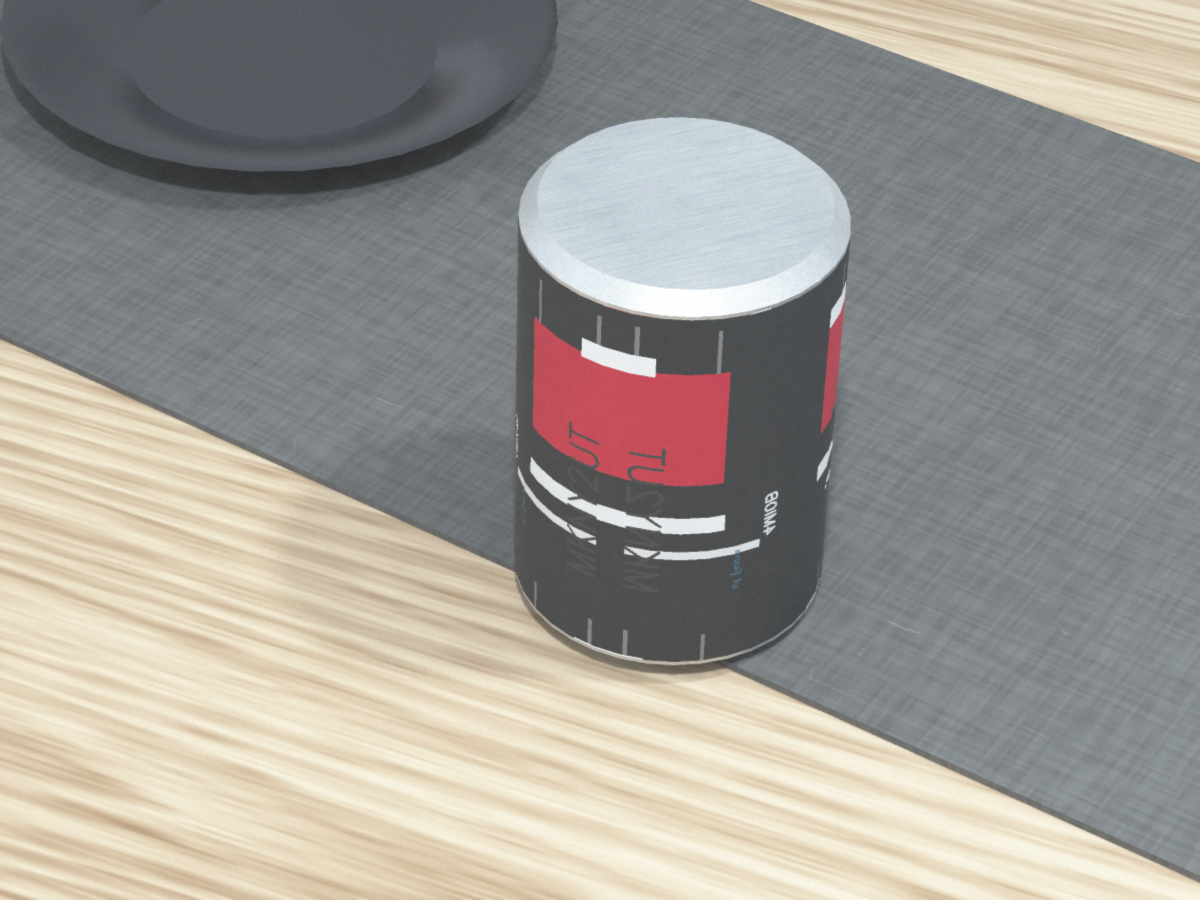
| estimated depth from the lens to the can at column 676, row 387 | 746 mm. |
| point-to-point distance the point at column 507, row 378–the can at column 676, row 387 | 146 mm. |
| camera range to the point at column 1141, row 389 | 890 mm. |
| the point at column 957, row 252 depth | 934 mm. |
